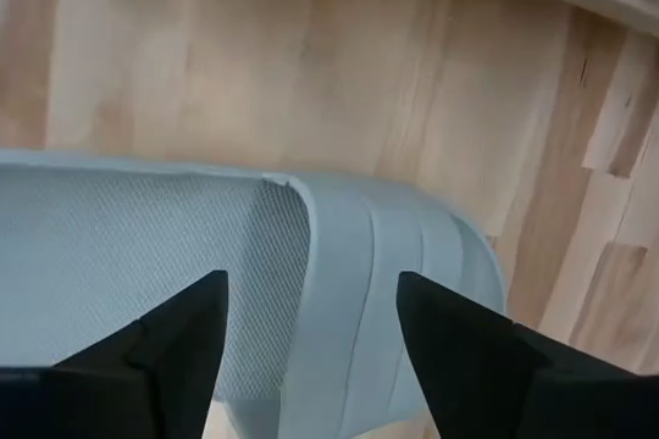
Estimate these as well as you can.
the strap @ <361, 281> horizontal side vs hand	right
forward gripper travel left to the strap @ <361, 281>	2 cm
